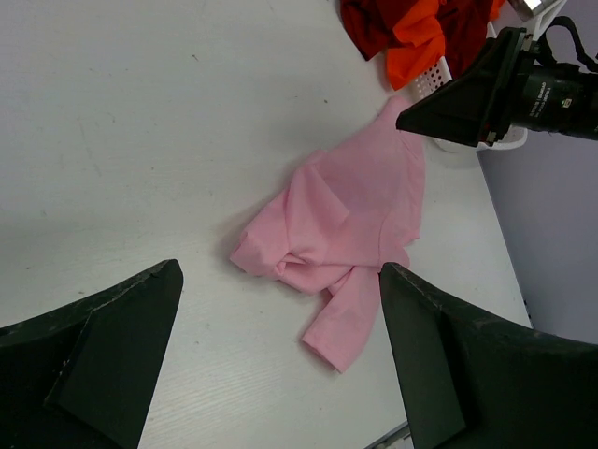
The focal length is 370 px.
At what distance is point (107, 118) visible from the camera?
38.8 centimetres

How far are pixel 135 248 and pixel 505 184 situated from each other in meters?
0.760

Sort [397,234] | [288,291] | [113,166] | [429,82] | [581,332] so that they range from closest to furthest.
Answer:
[113,166]
[288,291]
[397,234]
[429,82]
[581,332]

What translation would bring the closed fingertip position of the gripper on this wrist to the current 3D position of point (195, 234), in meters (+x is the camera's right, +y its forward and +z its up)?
(-0.102, 0.261, 0.010)

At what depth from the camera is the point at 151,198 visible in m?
0.393

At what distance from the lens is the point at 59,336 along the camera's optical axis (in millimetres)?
75

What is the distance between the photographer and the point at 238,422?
0.387 meters

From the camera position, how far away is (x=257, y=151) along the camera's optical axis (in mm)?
479

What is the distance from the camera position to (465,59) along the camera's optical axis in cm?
75.2

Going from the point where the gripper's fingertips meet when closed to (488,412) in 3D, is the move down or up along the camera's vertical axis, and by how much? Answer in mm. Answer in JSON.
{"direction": "down", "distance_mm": 17}

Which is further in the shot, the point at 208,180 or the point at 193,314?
the point at 208,180

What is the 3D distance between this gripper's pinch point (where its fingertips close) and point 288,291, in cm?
31.2

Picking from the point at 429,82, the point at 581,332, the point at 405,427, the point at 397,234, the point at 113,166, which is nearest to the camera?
the point at 113,166

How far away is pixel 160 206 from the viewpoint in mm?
396

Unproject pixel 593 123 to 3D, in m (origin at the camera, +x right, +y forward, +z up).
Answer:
(0.268, 0.322, 0.092)

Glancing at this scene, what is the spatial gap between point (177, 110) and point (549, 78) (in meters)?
0.380

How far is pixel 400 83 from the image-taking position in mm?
637

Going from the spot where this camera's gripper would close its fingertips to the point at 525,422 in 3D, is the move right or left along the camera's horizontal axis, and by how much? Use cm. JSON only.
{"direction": "right", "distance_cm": 4.4}

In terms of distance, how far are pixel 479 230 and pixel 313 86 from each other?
430mm

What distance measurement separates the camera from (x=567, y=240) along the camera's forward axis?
2.349 feet

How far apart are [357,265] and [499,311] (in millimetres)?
385

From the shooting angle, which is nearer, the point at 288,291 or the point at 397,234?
the point at 288,291

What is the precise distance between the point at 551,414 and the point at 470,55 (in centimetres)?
86.6

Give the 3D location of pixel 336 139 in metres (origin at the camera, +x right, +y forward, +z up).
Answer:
(0.069, 0.562, 0.135)

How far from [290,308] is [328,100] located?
32.7 cm

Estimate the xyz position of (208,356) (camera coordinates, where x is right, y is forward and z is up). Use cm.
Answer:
(-8.8, 38.7, -13.6)

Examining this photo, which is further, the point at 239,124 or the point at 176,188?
the point at 239,124
